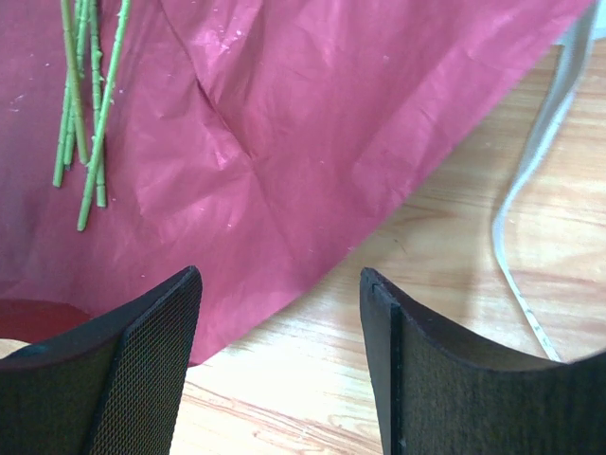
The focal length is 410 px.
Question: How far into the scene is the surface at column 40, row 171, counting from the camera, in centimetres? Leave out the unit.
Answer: 29

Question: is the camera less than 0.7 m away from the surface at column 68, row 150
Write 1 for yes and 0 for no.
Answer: 1

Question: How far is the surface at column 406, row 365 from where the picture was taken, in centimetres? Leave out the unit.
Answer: 9

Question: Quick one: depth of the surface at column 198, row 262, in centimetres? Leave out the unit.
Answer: 24

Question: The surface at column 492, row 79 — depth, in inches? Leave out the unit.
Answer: 5

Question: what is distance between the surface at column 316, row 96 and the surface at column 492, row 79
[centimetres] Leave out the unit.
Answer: 8

